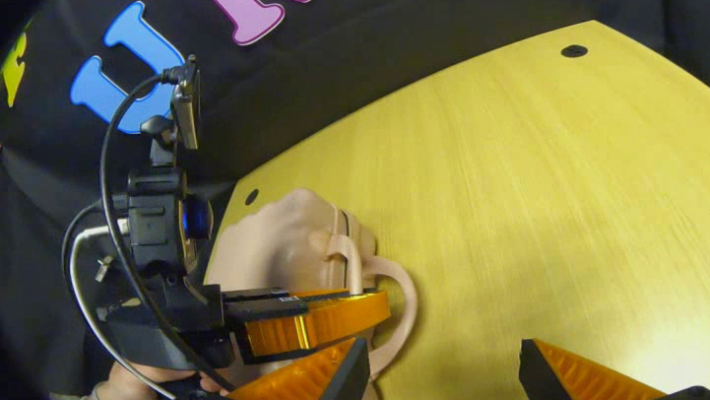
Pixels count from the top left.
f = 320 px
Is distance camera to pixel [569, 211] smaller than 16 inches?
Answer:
Yes.
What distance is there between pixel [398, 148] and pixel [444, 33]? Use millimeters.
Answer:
286 millimeters.
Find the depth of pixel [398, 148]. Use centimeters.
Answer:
55.6 centimeters.
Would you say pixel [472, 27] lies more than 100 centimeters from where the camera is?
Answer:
No.
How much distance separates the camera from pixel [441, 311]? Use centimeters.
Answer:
32.4 centimeters.
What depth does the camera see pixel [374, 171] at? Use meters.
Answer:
0.556 meters.
